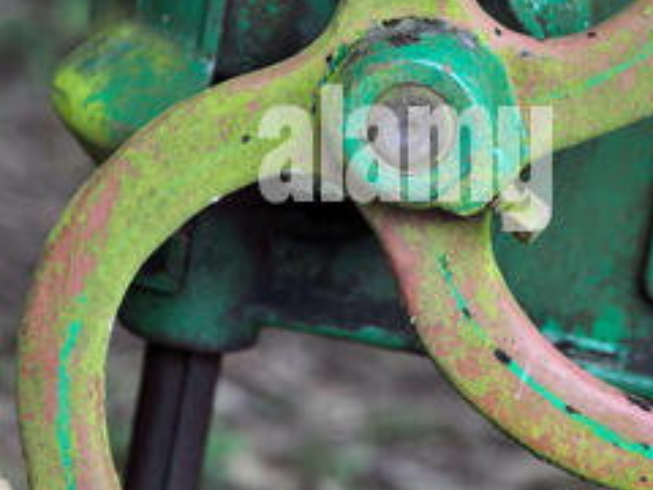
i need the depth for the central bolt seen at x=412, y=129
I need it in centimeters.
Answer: That's 103.9 centimeters.
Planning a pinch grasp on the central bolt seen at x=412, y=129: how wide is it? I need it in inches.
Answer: roughly 1.3 inches
